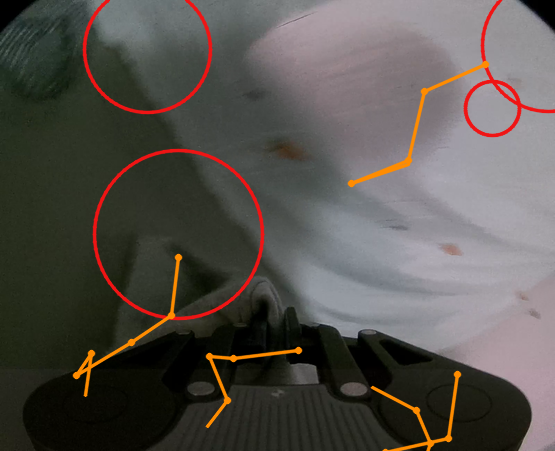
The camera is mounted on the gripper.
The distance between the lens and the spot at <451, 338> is 0.83 metres.
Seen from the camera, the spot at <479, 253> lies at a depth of 0.58 metres.
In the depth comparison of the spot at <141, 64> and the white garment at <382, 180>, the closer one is the spot at <141, 64>.
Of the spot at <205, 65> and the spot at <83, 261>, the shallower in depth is the spot at <83, 261>.
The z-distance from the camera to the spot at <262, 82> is 0.37 metres.
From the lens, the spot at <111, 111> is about 0.25 metres away.
